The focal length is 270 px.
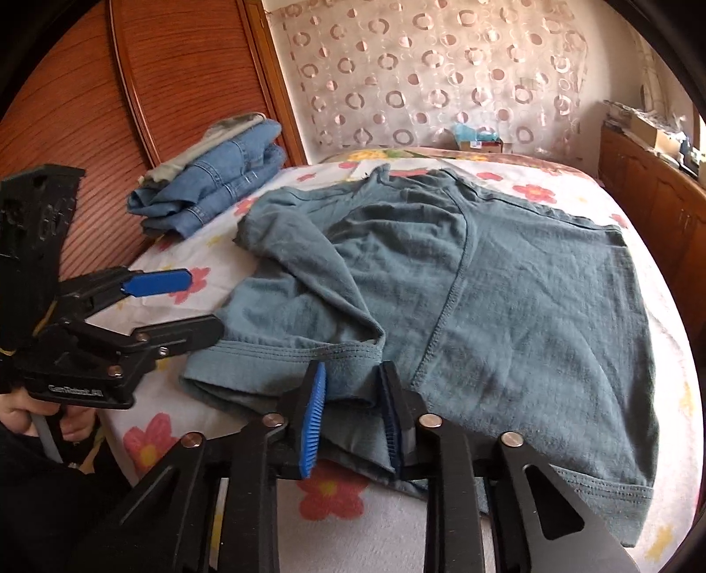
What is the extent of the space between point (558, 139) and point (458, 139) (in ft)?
2.793

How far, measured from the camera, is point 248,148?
0.397 meters

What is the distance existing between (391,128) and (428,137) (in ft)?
1.048

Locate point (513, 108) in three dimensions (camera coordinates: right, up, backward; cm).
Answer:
(119.7, 141.6, -145.9)

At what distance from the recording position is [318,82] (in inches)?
74.00

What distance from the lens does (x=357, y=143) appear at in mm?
2188

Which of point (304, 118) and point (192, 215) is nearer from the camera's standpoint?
point (192, 215)

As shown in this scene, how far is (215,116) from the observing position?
33.74 inches

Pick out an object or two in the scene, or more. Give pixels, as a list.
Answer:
- rumpled grey-green knit pants (507, 317)
- wooden headboard (176, 88)

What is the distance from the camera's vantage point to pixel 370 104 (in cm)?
189.8

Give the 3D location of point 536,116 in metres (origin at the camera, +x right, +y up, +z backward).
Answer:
(1.377, 1.364, -1.403)

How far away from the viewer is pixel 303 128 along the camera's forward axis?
225.0 cm

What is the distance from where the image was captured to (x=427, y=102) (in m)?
1.723

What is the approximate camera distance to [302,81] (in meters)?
1.911

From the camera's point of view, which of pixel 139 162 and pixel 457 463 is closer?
pixel 457 463

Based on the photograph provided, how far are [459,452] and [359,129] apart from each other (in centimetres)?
252.6

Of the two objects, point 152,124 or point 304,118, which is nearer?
point 152,124

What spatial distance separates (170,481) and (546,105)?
2437 millimetres
